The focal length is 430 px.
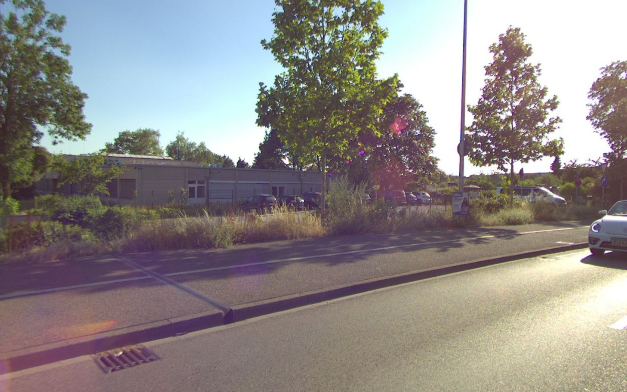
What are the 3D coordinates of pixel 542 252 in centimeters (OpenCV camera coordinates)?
(575, 137, 1106)

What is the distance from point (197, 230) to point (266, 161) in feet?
225

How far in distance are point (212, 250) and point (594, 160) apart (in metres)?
84.6

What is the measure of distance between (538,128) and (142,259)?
739 inches

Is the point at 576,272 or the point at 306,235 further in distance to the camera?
the point at 306,235

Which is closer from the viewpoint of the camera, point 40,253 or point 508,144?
point 40,253

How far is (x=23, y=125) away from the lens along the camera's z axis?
3119cm

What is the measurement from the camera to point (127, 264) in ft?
22.9

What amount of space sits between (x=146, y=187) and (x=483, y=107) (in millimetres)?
29934

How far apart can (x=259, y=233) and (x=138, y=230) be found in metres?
2.86

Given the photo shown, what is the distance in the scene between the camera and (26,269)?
6390mm

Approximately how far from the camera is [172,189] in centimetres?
3905

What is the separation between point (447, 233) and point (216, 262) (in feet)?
26.8

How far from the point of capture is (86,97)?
30200 millimetres

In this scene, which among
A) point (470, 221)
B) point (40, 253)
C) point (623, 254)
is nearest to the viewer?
point (40, 253)

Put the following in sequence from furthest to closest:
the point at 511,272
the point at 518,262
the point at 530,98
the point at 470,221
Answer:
the point at 530,98, the point at 470,221, the point at 518,262, the point at 511,272

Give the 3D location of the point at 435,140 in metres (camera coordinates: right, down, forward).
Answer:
(16.78, -7.40, 59.87)

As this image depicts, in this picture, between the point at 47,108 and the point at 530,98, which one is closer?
the point at 530,98

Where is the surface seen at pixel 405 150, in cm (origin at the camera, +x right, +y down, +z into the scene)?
(1159, -554, 5472)

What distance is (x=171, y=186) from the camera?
1607 inches

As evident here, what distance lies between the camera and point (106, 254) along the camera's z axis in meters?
7.81

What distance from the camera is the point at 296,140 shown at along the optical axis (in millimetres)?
12618

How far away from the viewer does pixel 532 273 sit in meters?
8.11
